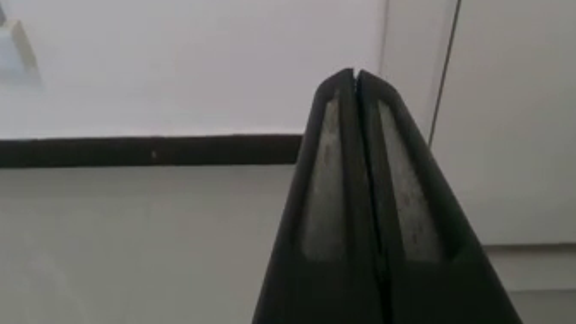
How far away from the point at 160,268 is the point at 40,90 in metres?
0.28

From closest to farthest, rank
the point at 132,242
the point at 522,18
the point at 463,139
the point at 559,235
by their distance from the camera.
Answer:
the point at 522,18 < the point at 463,139 < the point at 559,235 < the point at 132,242

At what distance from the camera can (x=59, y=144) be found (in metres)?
0.81

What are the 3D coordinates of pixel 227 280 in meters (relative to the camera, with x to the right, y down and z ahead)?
(-0.078, 0.150, 0.743)

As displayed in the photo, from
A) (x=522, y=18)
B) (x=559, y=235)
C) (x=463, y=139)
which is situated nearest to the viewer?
(x=522, y=18)

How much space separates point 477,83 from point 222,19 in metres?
0.34

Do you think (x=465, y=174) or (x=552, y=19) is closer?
(x=552, y=19)

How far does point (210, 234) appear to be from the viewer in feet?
2.57

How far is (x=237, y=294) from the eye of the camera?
73.1 centimetres

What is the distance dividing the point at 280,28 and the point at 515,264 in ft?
1.40

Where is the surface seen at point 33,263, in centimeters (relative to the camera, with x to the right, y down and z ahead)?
(-33.3, 13.0, 76.0)

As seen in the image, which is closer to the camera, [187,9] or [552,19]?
[552,19]

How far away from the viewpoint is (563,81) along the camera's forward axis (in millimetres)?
466

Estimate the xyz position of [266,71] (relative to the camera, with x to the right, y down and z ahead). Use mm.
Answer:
(-29, -121, 740)

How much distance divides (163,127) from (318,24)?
0.27 m

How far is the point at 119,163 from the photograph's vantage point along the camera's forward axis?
0.84 meters

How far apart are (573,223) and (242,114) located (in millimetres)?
441

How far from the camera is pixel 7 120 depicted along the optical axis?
2.590 feet

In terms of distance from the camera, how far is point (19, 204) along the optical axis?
0.81 meters

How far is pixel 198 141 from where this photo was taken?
81.7 cm

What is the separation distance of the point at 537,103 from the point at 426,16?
14.2 centimetres

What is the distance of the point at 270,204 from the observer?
81.3 cm
